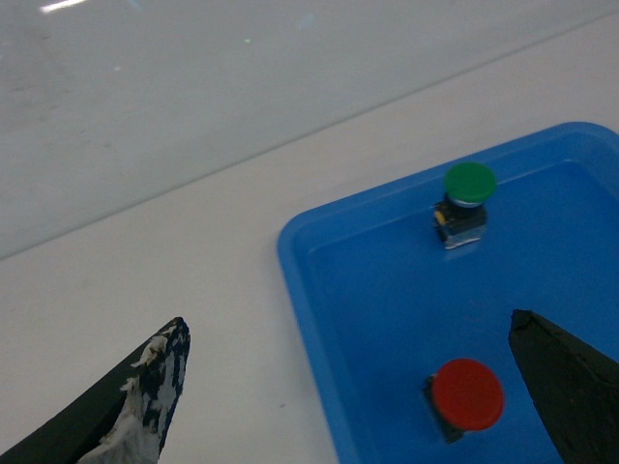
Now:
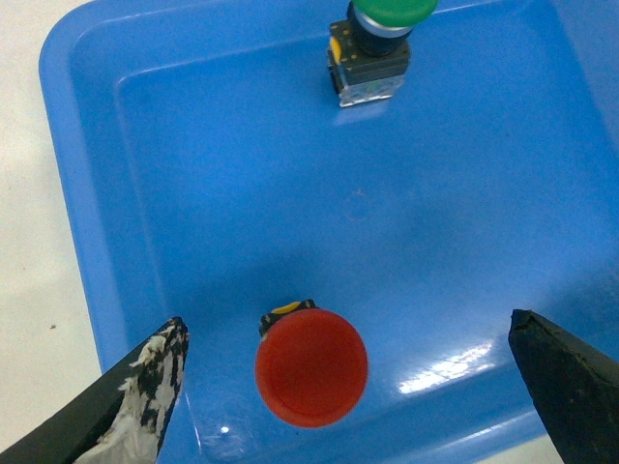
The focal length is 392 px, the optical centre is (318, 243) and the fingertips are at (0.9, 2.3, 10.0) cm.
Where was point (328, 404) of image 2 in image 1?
[482, 412]
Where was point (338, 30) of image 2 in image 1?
[440, 206]
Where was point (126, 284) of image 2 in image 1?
[334, 368]
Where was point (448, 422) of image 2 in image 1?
out of view
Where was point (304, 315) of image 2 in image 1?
[457, 361]
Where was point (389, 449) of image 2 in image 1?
out of view
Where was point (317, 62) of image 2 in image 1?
[426, 225]
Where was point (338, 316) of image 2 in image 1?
[478, 363]
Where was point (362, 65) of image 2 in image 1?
[458, 223]
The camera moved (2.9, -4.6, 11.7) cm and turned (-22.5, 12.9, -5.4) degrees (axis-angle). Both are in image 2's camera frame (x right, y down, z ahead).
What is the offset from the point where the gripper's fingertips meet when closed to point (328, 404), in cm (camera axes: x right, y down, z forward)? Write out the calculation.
Same point in image 1: (482, 412)
Lens distortion: small
With the camera's turn undone = (482, 412) rotated by (22.5, -12.9, 5.4) degrees = (369, 252)
Disparity in y = 252 - 404 = -152 px
Pixels from centre = 252 - 243 = 9 px
Depth = (focal length * move down - pixels from centre * move ahead) / disparity = (392 * (-4.6) - 9 * 11.7) / (-152) = (-1803.2 - 105.3) / (-152) = -1908.5 / (-152) = 12.6 cm
Right of the camera = (x - centre x) * depth / focal length = (328 - 318) * 12.6 / 392 = 0.3 cm
Down from the camera = (y - centre y) * depth / focal length = (404 - 243) * 12.6 / 392 = 5.2 cm
Offset = (right, down, depth) - fingertips = (0.3, 5.2, 12.6) - (0.9, 2.3, 10.0) = (-0.6, 2.9, 2.6) cm
Would closing now pinch that exact spot? no
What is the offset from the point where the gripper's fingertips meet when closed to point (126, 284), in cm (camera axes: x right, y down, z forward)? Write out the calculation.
Same point in image 1: (334, 368)
Lens distortion: small
With the camera's turn undone = (334, 368) rotated by (22.5, -12.9, 5.4) degrees = (241, 207)
Disparity in x = 241 - 126 = 115 px
Pixels from centre = 241 - 318 = -77 px
Depth = (focal length * move right - pixels from centre * move ahead) / disparity = (392 * 2.9 - (-77) * 11.7) / 115 = (1136.8 - (-900.9)) / 115 = 2037.7 / 115 = 17.7 cm
Right of the camera = (x - centre x) * depth / focal length = (126 - 318) * 17.7 / 392 = -8.7 cm
Down from the camera = (y - centre y) * depth / focal length = (284 - 243) * 17.7 / 392 = 1.9 cm
Offset = (right, down, depth) - fingertips = (-8.7, 1.9, 17.7) - (0.9, 2.3, 10.0) = (-9.6, -0.4, 7.7) cm
Would closing now pinch that exact spot? no
